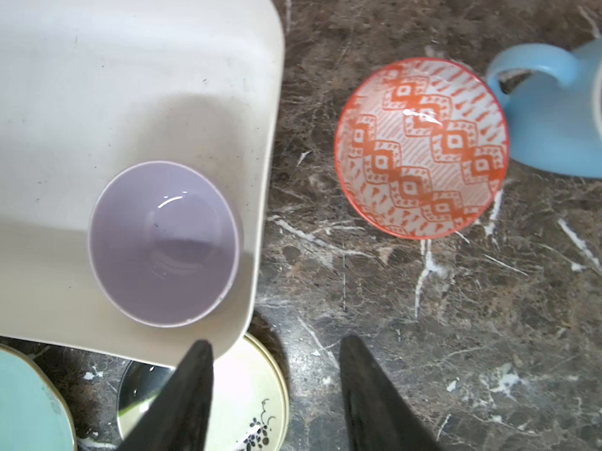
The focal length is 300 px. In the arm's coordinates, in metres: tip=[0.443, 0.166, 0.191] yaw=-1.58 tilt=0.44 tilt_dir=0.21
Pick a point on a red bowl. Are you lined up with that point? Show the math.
Red bowl: at (422, 131)
Spot straight below the gripper: (293, 236)
Gap right in the picture ≈ 0.109 m
Gap up in the picture ≈ 0.088 m
Picture right, in the arm's axes = (cos(yaw), sin(yaw)) = (cos(-1.58), sin(-1.58)) = (-0.009, -1.000)
Picture up, in the arm's axes = (-sin(yaw), cos(yaw)) = (1.000, -0.009)
Move = gap right · picture right + gap up · picture up = 0.109 · (-0.009, -1.000) + 0.088 · (1.000, -0.009) = (0.087, -0.110) m
Target = tip + move = (0.443, 0.166) + (0.087, -0.110) = (0.530, 0.056) m
Distance to move = √(0.087² + (-0.110)²) = 0.140 m
Lined up (within 0.02 m)? 0.140 ≥ 0.02, so no
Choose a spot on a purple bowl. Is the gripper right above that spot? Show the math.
Purple bowl: at (162, 229)
Spot straight below the gripper: (293, 236)
Gap right in the picture ≈ -0.120 m
Gap up in the picture ≈ 0.007 m
Picture right, in the arm's axes = (cos(yaw), sin(yaw)) = (cos(-1.58), sin(-1.58)) = (-0.009, -1.000)
Picture up, in the arm's axes = (-sin(yaw), cos(yaw)) = (1.000, -0.009)
Move = gap right · picture right + gap up · picture up = -0.120 · (-0.009, -1.000) + 0.007 · (1.000, -0.009) = (0.008, 0.120) m
Target = tip + move = (0.443, 0.166) + (0.008, 0.120) = (0.451, 0.286) m
Distance to move = √(0.008² + 0.120²) = 0.120 m
Lined up (within 0.02 m)? 0.120 ≥ 0.02, so no
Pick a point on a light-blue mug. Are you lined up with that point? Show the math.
Light-blue mug: at (582, 85)
Spot straight below the gripper: (293, 236)
Gap right in the picture ≈ 0.158 m
Gap up in the picture ≈ 0.098 m
Picture right, in the arm's axes = (cos(yaw), sin(yaw)) = (cos(-1.58), sin(-1.58)) = (-0.009, -1.000)
Picture up, in the arm's axes = (-sin(yaw), cos(yaw)) = (1.000, -0.009)
Move = gap right · picture right + gap up · picture up = 0.158 · (-0.009, -1.000) + 0.098 · (1.000, -0.009) = (0.097, -0.159) m
Target = tip + move = (0.443, 0.166) + (0.097, -0.159) = (0.540, 0.007) m
Distance to move = √(0.097² + (-0.159)²) = 0.186 m
Lined up (within 0.02 m)? 0.186 ≥ 0.02, so no
